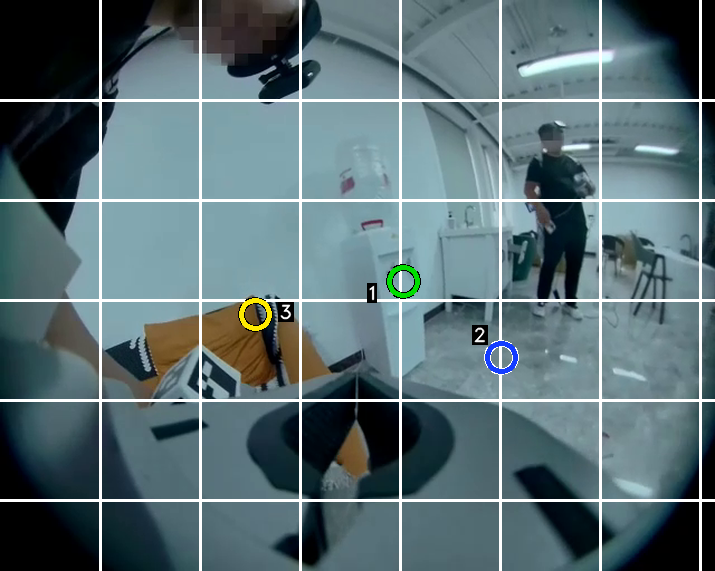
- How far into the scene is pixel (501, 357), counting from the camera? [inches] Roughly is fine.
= 32
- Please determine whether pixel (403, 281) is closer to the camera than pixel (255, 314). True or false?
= false
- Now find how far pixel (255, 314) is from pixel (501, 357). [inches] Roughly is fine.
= 54
